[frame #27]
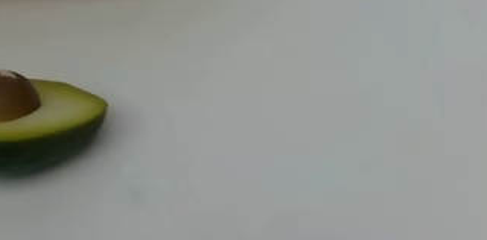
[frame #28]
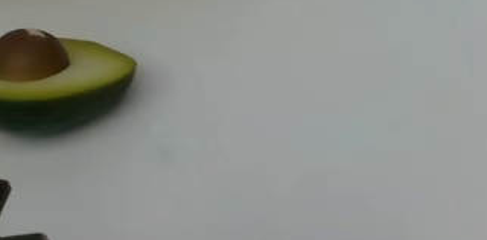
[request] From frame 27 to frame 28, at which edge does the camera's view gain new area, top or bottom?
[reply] Bottom
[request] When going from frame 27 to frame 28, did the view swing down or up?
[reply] Down
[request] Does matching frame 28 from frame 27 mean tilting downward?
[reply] Yes
